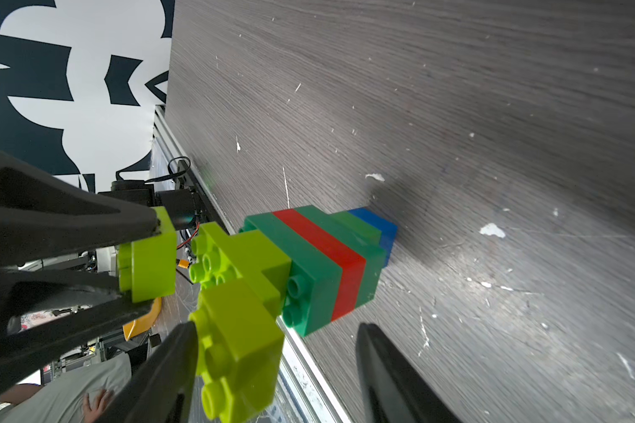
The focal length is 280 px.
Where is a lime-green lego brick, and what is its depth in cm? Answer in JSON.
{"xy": [244, 254], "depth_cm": 14.4}
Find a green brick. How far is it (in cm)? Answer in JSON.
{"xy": [314, 279], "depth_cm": 13.5}
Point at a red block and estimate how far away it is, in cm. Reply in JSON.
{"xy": [322, 241], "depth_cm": 16.5}
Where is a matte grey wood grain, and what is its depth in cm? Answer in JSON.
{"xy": [493, 80], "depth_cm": 14.8}
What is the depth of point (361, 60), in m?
0.215
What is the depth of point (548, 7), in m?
0.130
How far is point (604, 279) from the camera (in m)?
0.122
